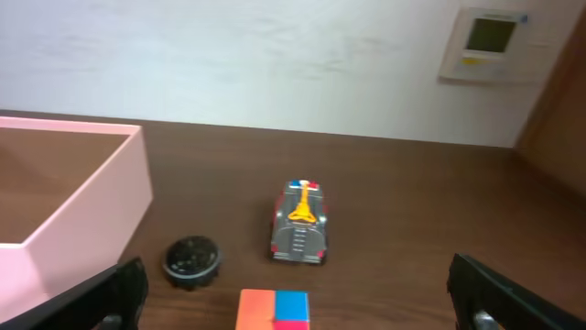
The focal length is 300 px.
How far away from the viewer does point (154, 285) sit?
275 mm

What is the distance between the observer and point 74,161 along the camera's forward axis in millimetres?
346

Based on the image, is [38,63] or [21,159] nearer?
[21,159]

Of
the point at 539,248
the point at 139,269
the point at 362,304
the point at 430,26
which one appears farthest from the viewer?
the point at 430,26

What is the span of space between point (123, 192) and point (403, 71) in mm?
519

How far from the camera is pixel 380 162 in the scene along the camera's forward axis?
53.7 centimetres

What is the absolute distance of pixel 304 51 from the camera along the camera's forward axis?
1.831 feet

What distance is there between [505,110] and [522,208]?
26.2 centimetres

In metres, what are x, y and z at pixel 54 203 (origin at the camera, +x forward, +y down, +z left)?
(0.356, 0.048, 0.285)

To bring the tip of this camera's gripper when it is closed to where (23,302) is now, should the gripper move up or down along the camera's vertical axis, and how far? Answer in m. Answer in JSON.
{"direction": "down", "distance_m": 0.056}

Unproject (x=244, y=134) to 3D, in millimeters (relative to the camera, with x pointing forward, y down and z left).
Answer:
(586, -58, 89)

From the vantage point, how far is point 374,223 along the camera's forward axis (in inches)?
15.20

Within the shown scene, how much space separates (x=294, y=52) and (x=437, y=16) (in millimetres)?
261

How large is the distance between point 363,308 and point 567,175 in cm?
53.4

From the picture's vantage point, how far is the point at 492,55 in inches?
21.55

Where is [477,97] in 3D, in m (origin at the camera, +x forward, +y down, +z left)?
(0.598, -0.134, -0.380)

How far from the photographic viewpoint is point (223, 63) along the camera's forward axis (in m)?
0.564

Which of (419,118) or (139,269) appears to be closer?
(139,269)

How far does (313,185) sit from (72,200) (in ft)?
0.676

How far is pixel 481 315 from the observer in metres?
0.080

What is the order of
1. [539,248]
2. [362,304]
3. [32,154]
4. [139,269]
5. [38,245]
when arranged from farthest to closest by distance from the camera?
[539,248] → [32,154] → [362,304] → [38,245] → [139,269]

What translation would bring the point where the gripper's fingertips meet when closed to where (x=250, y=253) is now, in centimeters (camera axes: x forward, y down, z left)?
(22.6, 6.2, 4.3)

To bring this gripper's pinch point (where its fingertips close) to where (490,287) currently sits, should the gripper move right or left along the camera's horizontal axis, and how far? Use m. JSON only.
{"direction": "right", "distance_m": 0.050}

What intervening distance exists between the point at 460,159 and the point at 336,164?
0.854 feet

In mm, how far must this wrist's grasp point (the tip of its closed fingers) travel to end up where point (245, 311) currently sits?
137

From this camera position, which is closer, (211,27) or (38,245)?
(38,245)

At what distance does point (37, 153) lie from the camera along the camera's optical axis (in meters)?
0.337
